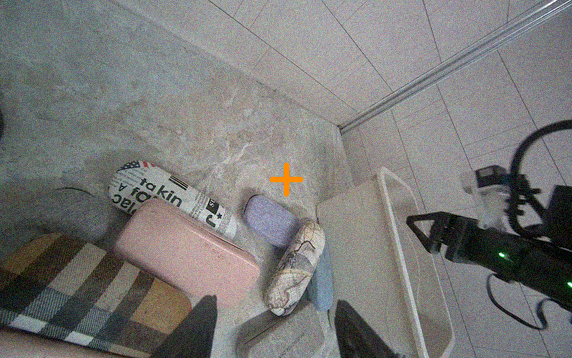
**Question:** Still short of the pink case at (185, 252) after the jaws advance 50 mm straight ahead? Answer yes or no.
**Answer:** yes

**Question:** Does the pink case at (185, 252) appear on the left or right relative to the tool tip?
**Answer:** left

